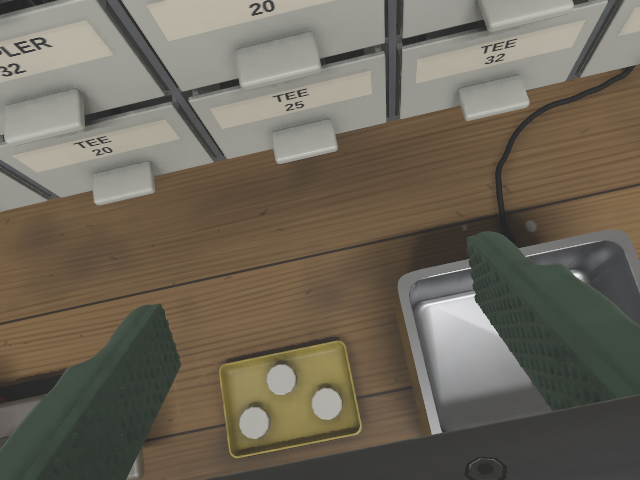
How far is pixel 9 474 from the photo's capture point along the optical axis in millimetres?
104

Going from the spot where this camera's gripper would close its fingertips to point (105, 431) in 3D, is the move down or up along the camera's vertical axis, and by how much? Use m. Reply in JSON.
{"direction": "down", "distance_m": 0.024}

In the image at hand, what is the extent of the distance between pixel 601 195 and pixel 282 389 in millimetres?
381

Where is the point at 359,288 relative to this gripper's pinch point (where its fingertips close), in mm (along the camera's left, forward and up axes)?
(-41, 393, -30)

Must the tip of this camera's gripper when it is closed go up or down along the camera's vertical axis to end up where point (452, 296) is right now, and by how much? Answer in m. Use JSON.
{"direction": "down", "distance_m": 0.030}

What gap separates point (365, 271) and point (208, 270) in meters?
0.170

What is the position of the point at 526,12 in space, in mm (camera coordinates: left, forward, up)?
(-86, 231, 95)

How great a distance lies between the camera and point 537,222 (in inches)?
22.62

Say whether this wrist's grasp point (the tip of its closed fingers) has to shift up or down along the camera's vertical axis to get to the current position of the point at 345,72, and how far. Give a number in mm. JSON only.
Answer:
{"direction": "up", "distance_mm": 105}

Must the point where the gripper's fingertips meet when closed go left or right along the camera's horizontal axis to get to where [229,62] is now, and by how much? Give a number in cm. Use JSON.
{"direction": "left", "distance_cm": 4.1}

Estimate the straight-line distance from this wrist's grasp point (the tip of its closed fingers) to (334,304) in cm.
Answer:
39.5

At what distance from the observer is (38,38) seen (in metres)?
0.217

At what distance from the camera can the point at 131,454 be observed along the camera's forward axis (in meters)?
0.141

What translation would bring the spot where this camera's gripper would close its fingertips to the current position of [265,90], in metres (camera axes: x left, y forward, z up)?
(0.027, 0.095, 0.096)

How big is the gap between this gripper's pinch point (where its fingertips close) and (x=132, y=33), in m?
0.138

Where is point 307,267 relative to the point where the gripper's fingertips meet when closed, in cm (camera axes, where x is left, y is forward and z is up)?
(1.3, 40.7, -0.8)

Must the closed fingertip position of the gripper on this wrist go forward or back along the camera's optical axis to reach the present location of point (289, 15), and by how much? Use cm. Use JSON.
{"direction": "forward", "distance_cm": 4.7}

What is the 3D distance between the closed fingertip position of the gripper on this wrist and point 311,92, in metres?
0.142

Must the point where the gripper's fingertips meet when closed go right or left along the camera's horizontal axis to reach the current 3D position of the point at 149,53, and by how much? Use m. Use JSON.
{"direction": "left", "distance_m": 0.074}

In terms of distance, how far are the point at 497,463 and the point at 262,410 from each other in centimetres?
50.1
